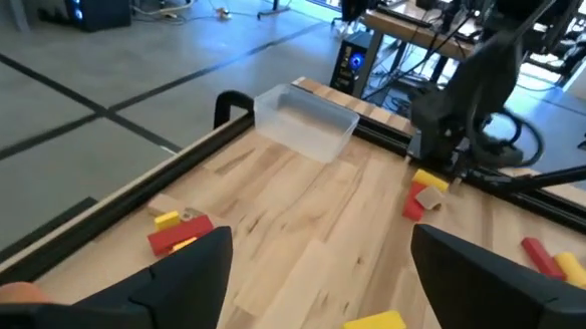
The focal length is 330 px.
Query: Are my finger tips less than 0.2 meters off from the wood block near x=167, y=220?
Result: no
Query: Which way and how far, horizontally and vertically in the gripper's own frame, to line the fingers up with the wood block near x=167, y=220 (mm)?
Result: left: 169 millimeters and down: 128 millimeters
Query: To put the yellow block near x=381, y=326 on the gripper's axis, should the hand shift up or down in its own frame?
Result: down
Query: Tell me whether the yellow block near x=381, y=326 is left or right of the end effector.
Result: right
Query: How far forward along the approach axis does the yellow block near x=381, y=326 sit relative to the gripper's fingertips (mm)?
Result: roughly 199 millimeters
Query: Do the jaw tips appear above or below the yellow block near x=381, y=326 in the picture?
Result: above
